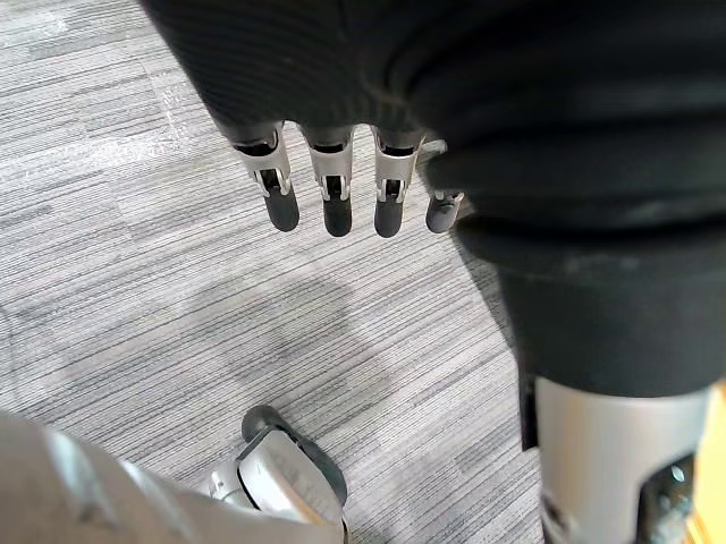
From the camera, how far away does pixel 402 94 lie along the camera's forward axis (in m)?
0.07

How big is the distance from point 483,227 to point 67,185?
637mm

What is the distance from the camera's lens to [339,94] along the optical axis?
0.253 ft

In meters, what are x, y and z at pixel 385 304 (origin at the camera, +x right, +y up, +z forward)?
(0.021, -0.036, 0.557)

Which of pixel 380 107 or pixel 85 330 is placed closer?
pixel 380 107

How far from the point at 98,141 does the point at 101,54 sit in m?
0.16

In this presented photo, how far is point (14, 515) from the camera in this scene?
0.259ft

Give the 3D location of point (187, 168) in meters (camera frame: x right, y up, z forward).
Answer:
(-0.288, 0.178, 0.533)

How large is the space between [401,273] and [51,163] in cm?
54.2

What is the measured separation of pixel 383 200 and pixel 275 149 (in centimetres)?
6.6

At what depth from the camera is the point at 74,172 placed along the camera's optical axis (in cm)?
49.3

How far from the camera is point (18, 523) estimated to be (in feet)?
0.26

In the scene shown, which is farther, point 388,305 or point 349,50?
point 388,305

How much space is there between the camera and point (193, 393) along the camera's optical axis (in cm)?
46.1

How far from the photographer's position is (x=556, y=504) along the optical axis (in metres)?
0.07

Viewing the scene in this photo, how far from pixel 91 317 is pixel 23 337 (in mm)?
78

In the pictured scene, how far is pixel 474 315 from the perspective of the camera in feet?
1.95

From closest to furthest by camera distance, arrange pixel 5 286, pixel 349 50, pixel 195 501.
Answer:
1. pixel 349 50
2. pixel 195 501
3. pixel 5 286

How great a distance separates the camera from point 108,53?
0.55 meters

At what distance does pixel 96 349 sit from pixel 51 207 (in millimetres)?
213

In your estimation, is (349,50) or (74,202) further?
(74,202)

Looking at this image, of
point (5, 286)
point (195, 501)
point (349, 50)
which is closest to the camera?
point (349, 50)

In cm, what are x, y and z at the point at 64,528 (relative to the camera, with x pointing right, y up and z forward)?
(-7.9, -6.3, 8.5)
